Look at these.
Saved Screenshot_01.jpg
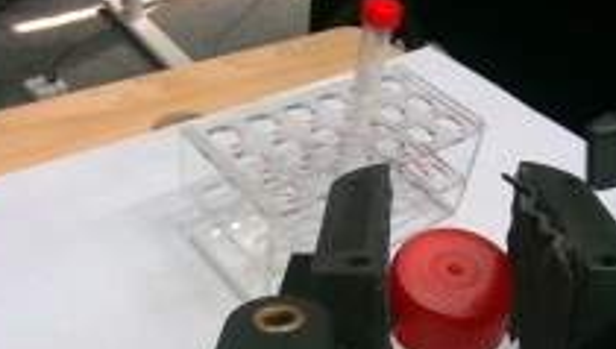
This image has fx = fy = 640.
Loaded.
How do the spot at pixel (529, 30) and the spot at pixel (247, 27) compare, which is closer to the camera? the spot at pixel (529, 30)
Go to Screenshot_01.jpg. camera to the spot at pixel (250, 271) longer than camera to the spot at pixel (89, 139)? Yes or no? no
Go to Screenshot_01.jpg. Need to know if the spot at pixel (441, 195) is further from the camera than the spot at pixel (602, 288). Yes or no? yes
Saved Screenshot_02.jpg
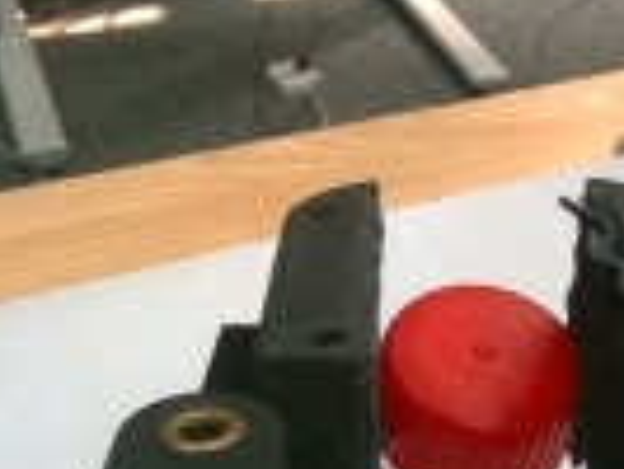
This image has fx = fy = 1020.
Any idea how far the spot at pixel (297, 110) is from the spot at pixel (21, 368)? 130.0 cm
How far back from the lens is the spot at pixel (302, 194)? 50.4 cm
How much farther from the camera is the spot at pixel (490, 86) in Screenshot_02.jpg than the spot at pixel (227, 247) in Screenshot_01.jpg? 134.8 cm
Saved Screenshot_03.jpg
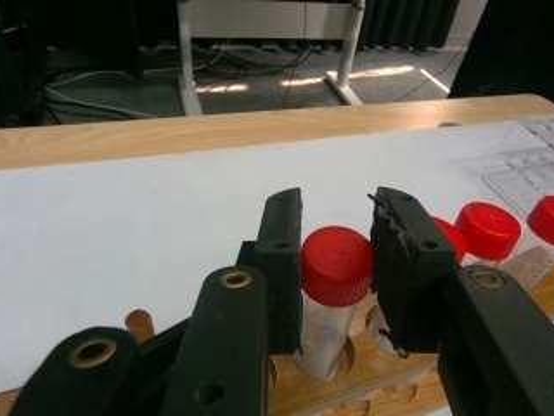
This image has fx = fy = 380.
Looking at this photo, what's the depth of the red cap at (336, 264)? 9.0 cm
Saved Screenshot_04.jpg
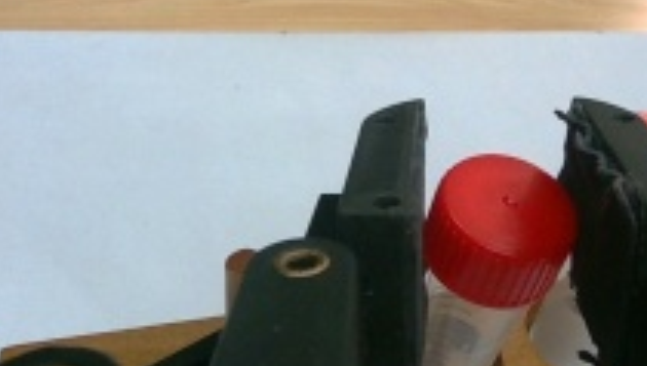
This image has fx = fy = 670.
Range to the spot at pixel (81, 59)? 32.7 cm
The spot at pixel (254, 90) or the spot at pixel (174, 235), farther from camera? the spot at pixel (254, 90)
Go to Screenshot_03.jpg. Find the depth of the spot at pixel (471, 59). 140.2 cm
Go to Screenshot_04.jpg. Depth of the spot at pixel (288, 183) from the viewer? 28.1 cm
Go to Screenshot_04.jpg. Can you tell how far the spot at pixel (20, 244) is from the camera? 24.9 cm
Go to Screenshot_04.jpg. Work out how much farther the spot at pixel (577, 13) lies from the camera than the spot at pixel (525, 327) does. 32.5 cm
